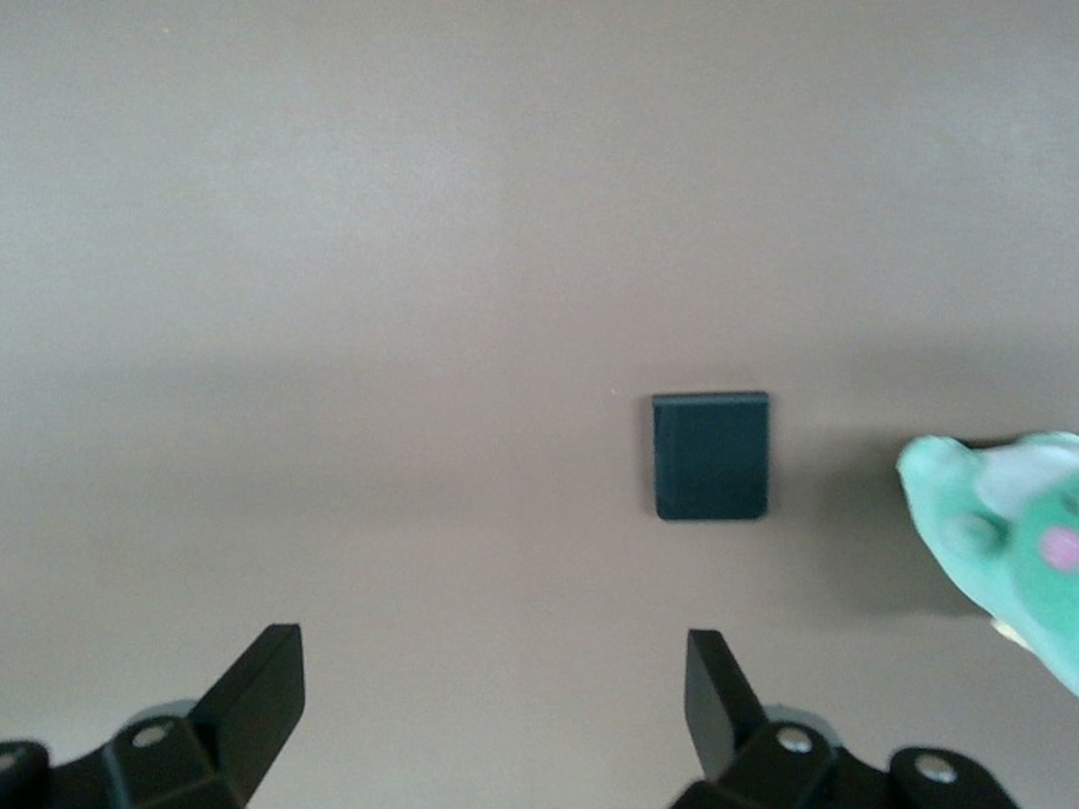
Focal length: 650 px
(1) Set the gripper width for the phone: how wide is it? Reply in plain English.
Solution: It's about 73 mm across.
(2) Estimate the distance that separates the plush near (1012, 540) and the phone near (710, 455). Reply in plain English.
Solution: It comes to 166 mm.
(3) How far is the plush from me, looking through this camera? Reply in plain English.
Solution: I'd estimate 300 mm.
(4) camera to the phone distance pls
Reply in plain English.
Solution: The camera is 420 mm from the phone.
